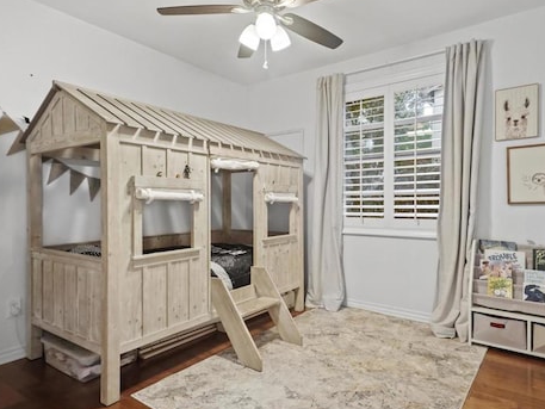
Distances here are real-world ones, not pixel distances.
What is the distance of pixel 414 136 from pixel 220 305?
244 cm

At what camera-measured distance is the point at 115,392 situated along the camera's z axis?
6.93ft

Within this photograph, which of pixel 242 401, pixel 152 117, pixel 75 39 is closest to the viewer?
pixel 242 401

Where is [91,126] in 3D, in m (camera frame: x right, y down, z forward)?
(-1.11, -0.48, 2.20)

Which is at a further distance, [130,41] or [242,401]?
[130,41]

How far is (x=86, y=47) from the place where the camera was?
10.3 feet

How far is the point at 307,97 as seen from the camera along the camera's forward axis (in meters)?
4.16

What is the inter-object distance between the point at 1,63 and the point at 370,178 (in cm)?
331

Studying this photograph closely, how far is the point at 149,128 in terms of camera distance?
2266 mm

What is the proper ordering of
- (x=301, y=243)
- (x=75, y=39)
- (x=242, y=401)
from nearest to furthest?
(x=242, y=401) → (x=75, y=39) → (x=301, y=243)

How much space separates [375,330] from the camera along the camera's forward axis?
10.3ft

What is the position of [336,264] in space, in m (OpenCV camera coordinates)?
(0.72, 0.65, 3.78)

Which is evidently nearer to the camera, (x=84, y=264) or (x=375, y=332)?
(x=84, y=264)

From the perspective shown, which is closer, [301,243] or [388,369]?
[388,369]

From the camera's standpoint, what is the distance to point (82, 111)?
7.41 feet

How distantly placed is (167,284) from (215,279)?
0.37 meters

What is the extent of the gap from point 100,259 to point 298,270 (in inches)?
82.4

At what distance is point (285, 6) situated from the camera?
7.11ft

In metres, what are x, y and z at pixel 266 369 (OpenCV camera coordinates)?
(-0.04, 1.16, 2.46)

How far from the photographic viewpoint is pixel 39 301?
2.68 m

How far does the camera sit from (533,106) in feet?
8.98

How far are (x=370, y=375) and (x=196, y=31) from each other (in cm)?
319

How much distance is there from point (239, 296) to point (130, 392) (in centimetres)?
104
